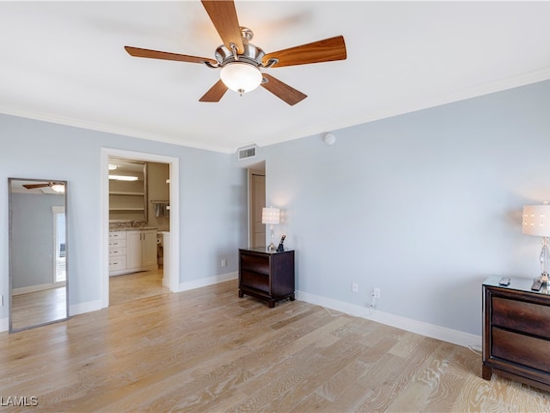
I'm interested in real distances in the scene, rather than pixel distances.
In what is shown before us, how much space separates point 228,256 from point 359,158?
3010mm

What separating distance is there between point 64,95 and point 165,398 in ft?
9.34

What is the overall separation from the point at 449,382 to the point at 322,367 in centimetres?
95

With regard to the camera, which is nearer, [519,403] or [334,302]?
[519,403]

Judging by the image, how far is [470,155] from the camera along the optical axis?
2.59 metres

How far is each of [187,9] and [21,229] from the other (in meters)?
3.17

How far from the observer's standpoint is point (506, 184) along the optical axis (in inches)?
94.7

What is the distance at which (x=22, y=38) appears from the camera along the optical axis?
1.86 metres

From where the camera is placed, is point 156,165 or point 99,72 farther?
point 156,165

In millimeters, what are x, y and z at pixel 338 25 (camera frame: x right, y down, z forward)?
(398, -1124, 1722)

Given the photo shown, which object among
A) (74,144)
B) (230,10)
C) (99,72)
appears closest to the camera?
(230,10)

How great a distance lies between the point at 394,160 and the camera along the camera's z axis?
10.1 ft

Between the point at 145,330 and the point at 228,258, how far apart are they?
2240mm

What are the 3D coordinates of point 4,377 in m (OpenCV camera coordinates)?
(-2.07, 1.31, 2.17)

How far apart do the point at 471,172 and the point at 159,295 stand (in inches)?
171

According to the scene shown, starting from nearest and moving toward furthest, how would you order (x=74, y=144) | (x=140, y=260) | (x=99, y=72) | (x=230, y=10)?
(x=230, y=10), (x=99, y=72), (x=74, y=144), (x=140, y=260)

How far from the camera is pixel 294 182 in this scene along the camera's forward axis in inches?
162

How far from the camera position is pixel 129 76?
7.76 ft

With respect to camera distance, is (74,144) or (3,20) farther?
(74,144)

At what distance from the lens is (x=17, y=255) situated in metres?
3.16

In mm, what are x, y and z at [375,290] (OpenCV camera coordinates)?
(1176, 980, 3226)

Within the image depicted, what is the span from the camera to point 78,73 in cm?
231

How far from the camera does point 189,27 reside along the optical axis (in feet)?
5.75
